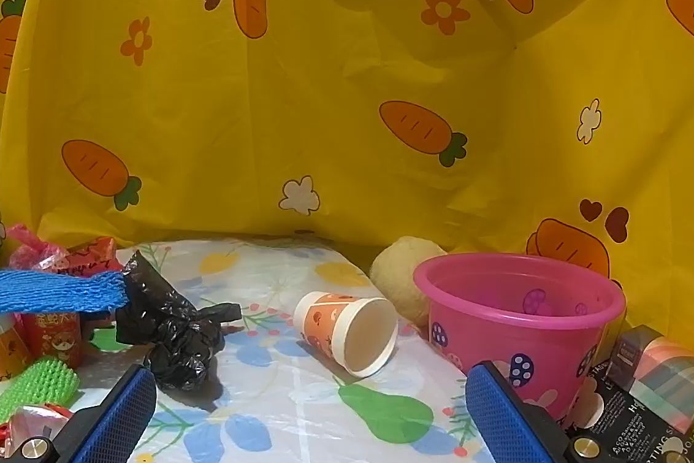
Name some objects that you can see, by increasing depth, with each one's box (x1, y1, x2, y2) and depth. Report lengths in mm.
- pink plastic bucket: [414, 253, 625, 419]; 255 mm
- red snack wrapper: [22, 313, 82, 369]; 286 mm
- paper cup: [294, 292, 398, 377]; 318 mm
- black plastic bag: [116, 251, 242, 391]; 321 mm
- red snack wrapper: [53, 237, 123, 278]; 387 mm
- pink plastic bag: [6, 223, 67, 270]; 410 mm
- cream plush toy: [370, 237, 446, 327]; 557 mm

